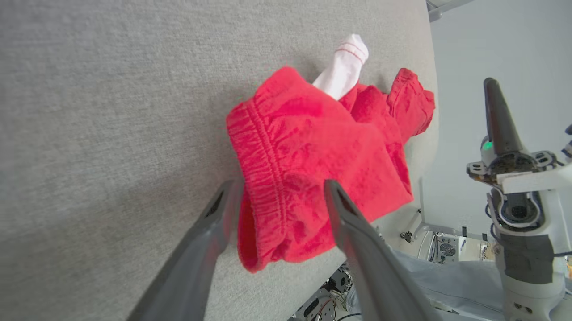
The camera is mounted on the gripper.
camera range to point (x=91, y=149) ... 10.0 cm
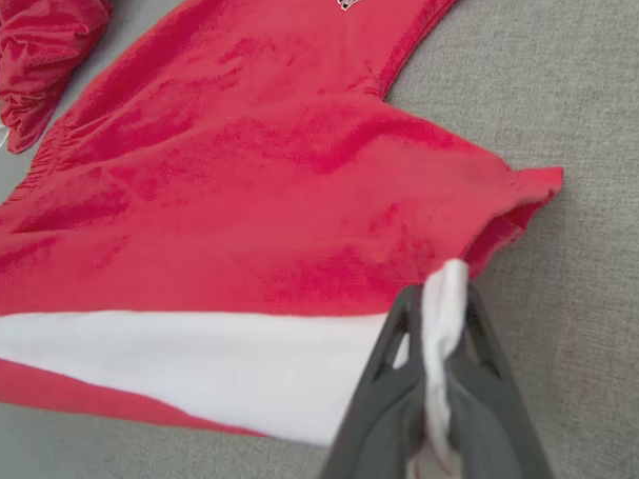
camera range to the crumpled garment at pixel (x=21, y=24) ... 46.8 cm
